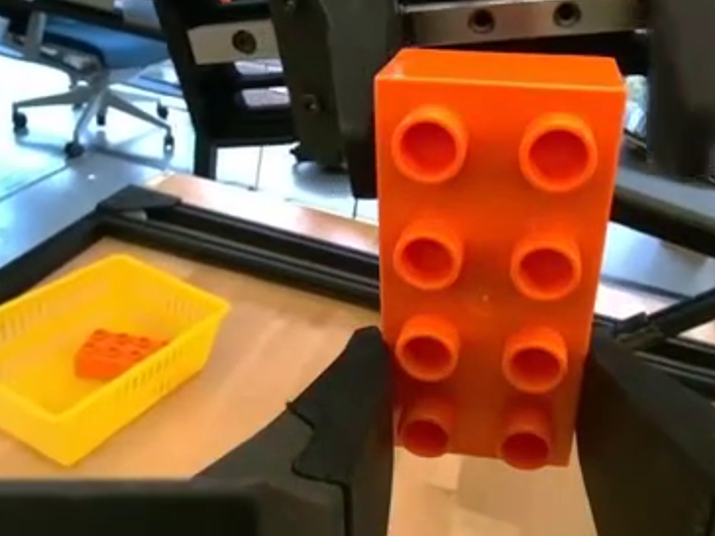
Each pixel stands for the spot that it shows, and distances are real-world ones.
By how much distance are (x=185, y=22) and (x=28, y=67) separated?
4.011 metres

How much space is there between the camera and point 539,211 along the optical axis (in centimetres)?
8.5

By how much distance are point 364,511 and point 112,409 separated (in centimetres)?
39.9

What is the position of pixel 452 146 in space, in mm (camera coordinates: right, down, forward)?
(13, -16, 83)

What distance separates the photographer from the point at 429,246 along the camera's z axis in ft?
0.301

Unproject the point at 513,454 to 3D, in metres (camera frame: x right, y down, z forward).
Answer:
(0.026, 0.031, 0.103)

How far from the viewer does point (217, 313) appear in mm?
500

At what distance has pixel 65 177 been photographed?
272.7 cm

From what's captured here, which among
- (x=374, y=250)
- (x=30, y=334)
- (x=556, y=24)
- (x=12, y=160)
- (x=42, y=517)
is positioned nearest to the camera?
(x=42, y=517)

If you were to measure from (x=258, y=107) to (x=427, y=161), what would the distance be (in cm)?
10.9

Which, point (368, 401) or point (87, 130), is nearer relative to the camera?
point (368, 401)

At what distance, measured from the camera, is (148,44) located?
9.343ft

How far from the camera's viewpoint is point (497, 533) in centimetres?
43.0

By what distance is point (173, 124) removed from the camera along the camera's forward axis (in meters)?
3.328

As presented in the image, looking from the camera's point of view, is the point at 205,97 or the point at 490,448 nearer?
the point at 490,448

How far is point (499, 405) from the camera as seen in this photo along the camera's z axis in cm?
10.2

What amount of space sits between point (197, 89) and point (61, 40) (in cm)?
302.7

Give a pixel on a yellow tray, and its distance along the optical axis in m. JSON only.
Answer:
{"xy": [75, 354], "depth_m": 0.480}
